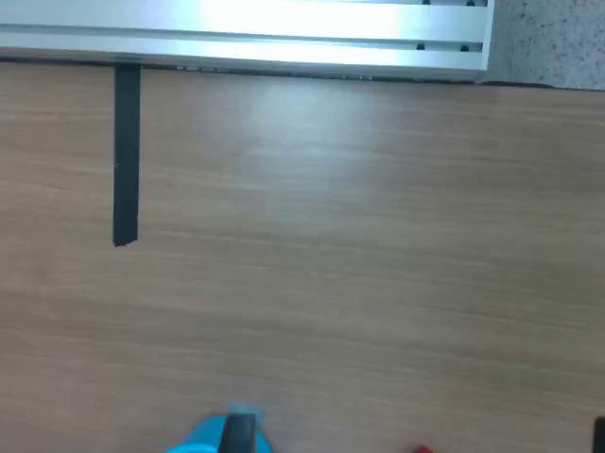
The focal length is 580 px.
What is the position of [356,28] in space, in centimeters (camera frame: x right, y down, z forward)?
(3.9, -14.0, 40.8)

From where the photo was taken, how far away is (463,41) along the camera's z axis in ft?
1.302

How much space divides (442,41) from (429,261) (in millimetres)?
175

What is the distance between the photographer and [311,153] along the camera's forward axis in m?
0.484

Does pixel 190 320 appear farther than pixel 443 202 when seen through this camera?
Yes

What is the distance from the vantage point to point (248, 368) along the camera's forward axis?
1.698ft

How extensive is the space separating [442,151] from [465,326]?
0.145m

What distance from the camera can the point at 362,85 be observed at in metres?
0.470

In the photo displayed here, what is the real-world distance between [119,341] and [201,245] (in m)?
0.122

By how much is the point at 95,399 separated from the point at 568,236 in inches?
17.38

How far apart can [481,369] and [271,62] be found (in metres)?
0.299

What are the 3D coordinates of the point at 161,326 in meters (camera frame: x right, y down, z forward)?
(-0.128, 0.089, 0.527)

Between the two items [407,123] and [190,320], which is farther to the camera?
[190,320]

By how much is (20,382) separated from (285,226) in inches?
11.91

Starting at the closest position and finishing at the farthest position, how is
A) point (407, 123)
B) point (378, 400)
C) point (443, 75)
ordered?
point (443, 75)
point (407, 123)
point (378, 400)

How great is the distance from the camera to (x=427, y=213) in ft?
1.555

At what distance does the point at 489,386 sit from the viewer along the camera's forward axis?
1.582 feet

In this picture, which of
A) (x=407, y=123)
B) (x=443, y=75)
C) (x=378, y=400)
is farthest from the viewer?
(x=378, y=400)

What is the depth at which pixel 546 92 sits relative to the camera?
17.62 inches

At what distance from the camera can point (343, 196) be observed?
1.588 ft

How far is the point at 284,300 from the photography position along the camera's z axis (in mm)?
504

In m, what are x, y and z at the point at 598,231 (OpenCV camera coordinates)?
(0.231, 0.003, 0.453)

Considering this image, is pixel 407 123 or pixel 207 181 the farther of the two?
pixel 207 181
